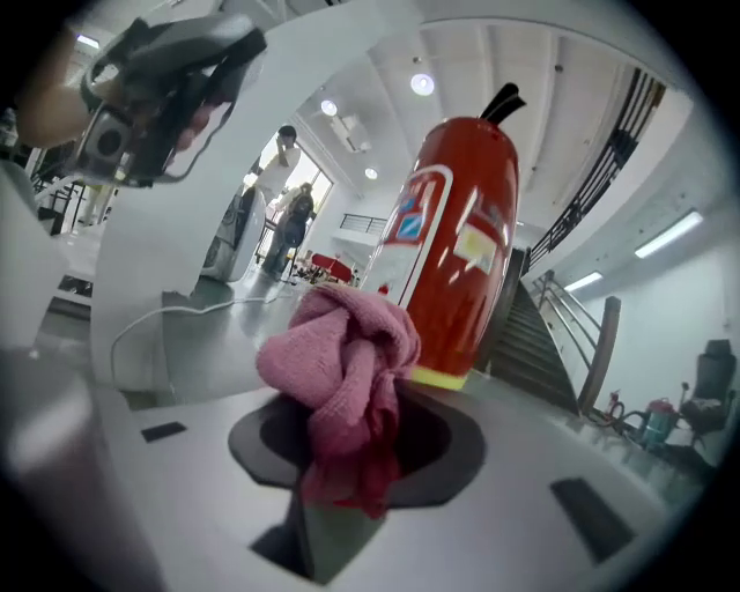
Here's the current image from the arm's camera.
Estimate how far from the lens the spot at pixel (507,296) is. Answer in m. 1.454 metres
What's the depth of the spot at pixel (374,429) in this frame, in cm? 7.5 centimetres
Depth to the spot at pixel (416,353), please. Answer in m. 0.100 metres
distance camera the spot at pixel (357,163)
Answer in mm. 5461 millimetres
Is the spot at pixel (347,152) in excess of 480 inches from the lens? No
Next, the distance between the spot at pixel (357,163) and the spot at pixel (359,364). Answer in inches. 282.8 inches
